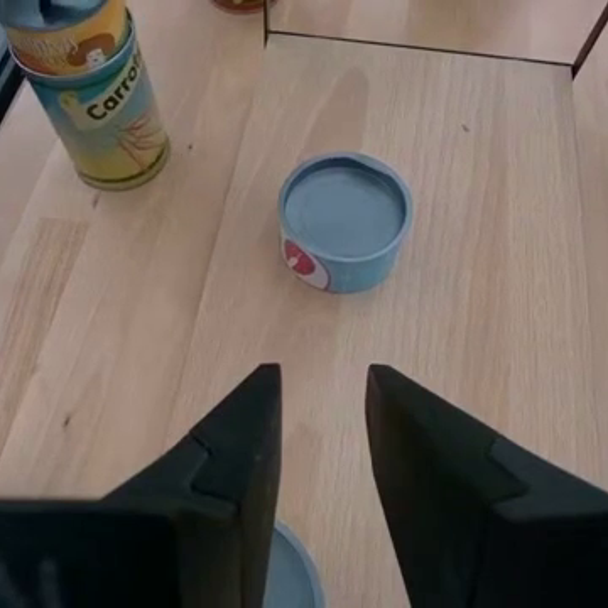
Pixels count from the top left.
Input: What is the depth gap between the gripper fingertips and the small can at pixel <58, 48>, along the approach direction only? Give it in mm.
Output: Approximately 203 mm.
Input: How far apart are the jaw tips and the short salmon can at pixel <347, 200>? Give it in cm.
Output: Approximately 18.3 cm.
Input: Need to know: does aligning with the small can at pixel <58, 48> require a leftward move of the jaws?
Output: Yes.
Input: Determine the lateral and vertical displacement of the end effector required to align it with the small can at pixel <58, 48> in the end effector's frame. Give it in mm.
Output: 119 mm to the left, then 80 mm up.
